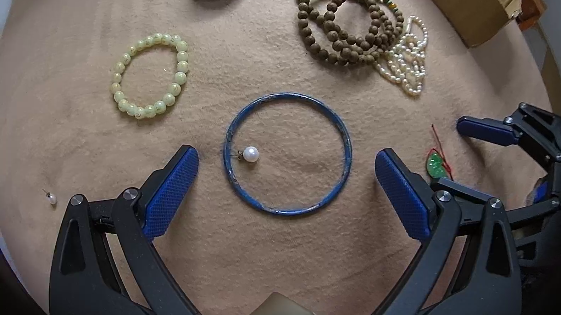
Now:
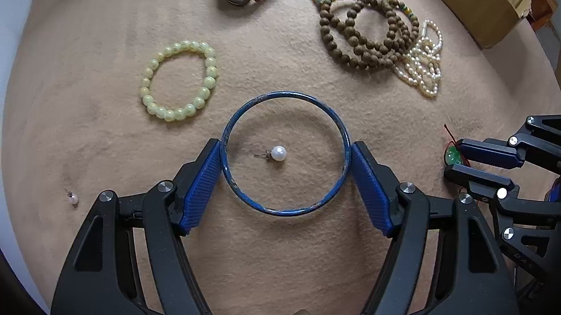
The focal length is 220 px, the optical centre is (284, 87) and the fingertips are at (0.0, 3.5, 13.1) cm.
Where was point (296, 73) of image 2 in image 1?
[271, 68]
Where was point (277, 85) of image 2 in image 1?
[250, 81]
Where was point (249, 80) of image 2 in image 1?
[221, 75]
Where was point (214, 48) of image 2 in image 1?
[186, 41]
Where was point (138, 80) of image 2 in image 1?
[110, 75]
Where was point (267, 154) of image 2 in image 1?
[239, 155]
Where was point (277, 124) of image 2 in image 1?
[250, 123]
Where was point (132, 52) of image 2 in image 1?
[105, 44]
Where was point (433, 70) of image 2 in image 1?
[417, 68]
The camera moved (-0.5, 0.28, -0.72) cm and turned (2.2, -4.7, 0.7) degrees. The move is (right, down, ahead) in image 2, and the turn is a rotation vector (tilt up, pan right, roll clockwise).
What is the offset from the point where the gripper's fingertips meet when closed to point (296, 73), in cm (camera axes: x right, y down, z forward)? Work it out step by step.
Same point in image 1: (271, 68)
Lens distortion: small
Corrected for the turn = (271, 68) rotated by (-2.2, 4.7, -0.7) degrees = (289, 77)
Parallax in x = 289 - 296 = -7 px, too small to triangulate
Estimated depth ≈ 14.2 cm
Right of the camera = (x - centre x) × depth / focal length = (296 - 284) × 14.2 / 220 = 0.8 cm
Down from the camera = (y - centre y) × depth / focal length = (73 - 87) × 14.2 / 220 = -0.9 cm
Offset = (right, down, depth) - fingertips = (0.8, -0.9, 14.2) - (0.0, 3.5, 13.1) = (0.8, -4.4, 1.1) cm
Between the fingers? no
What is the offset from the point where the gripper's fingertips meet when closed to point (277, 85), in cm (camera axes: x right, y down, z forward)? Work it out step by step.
Same point in image 1: (250, 81)
Lens distortion: small
Corrected for the turn = (250, 81) rotated by (-2.2, 4.7, -0.7) degrees = (268, 90)
Parallax in x = 268 - 277 = -9 px, too small to triangulate
Estimated depth ≈ 13.9 cm
Right of the camera = (x - centre x) × depth / focal length = (277 - 284) × 13.9 / 220 = -0.4 cm
Down from the camera = (y - centre y) × depth / focal length = (85 - 87) × 13.9 / 220 = -0.1 cm
Offset = (right, down, depth) - fingertips = (-0.4, -0.1, 13.9) - (0.0, 3.5, 13.1) = (-0.4, -3.6, 0.8) cm
Between the fingers? no
